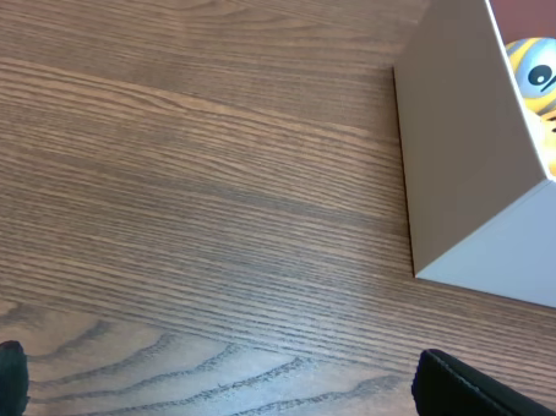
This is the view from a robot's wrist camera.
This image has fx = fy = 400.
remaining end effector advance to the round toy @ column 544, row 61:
0.205 meters.
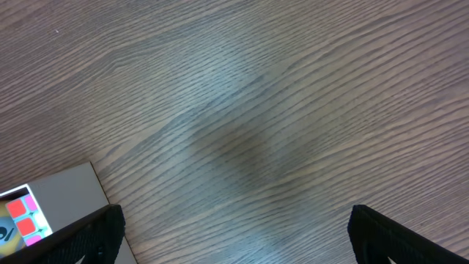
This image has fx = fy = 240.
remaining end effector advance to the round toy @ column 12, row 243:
0.103 meters.
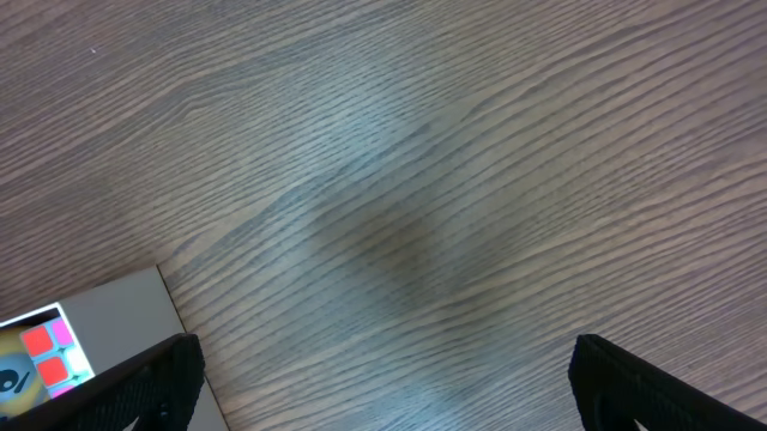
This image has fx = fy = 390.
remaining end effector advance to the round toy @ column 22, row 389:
0.108 meters.
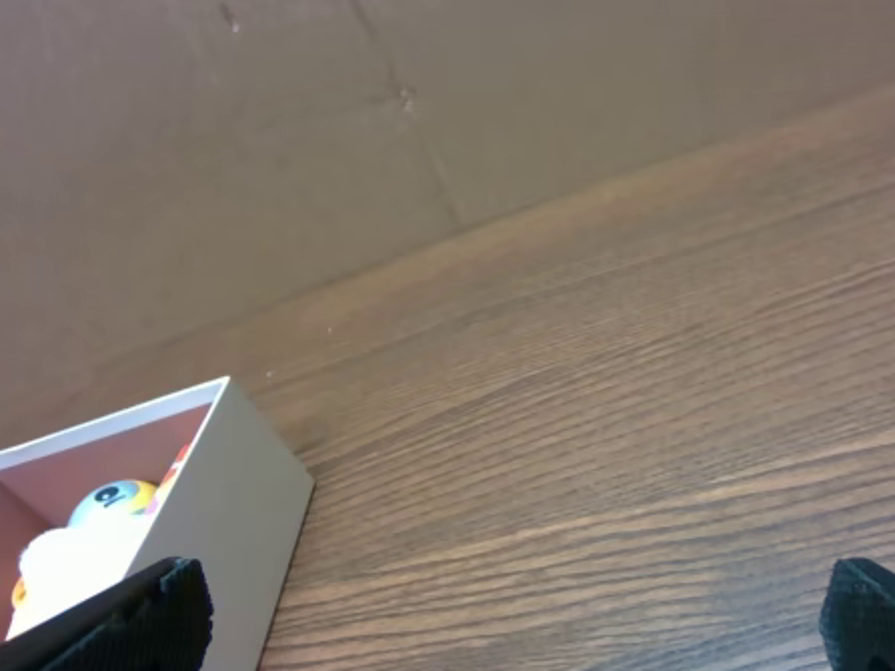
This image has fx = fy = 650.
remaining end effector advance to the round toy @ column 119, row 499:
0.234 meters.
